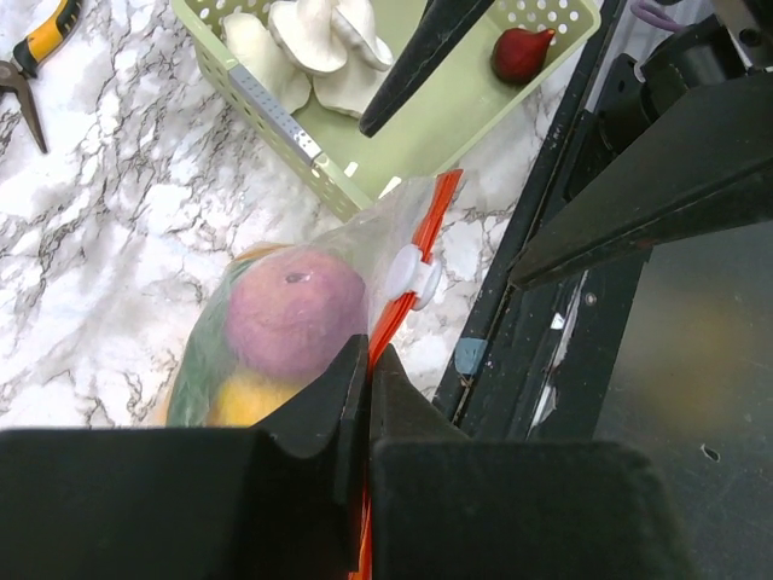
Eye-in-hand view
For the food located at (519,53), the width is 4.7cm.
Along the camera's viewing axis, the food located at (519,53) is 43.1cm out.
